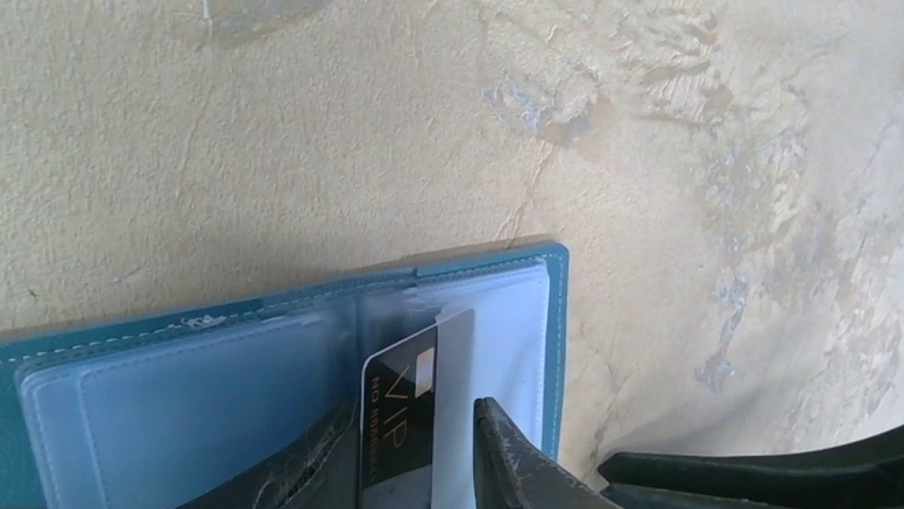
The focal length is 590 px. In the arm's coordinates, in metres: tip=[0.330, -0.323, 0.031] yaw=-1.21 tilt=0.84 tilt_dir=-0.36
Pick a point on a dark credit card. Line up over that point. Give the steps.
Dark credit card: pixel (400, 369)
Where the gripper would land: (413, 408)
Error right in the image ~ -0.004 m
Error up in the image ~ 0.011 m
Image right, in the arm's axes = (cos(yaw), sin(yaw)) = (cos(-1.21), sin(-1.21)) = (0.353, -0.936)
Image up, in the arm's axes = (-sin(yaw), cos(yaw)) = (0.936, 0.353)
Move = error right * image right + error up * image up = -0.004 * (0.353, -0.936) + 0.011 * (0.936, 0.353) = (0.009, 0.008) m
Goal = tip + move = (0.330, -0.323) + (0.009, 0.008) = (0.339, -0.315) m
Length of the move = sqrt(0.009**2 + 0.008**2) = 0.012 m
Lined up to begin with (within 0.02 m)? 0.012 < 0.02, so yes
